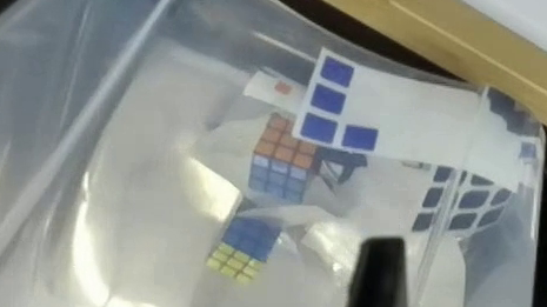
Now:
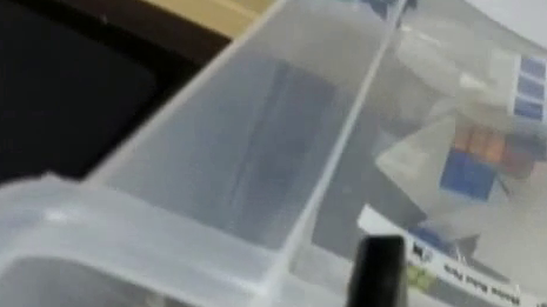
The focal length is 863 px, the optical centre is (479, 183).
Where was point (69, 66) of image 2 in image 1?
out of view
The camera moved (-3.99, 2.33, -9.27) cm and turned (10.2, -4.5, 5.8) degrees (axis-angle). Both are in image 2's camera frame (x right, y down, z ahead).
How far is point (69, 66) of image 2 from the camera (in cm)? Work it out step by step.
Match in image 1: out of view, so can't triangulate
Estimated depth ≈ 50.5 cm
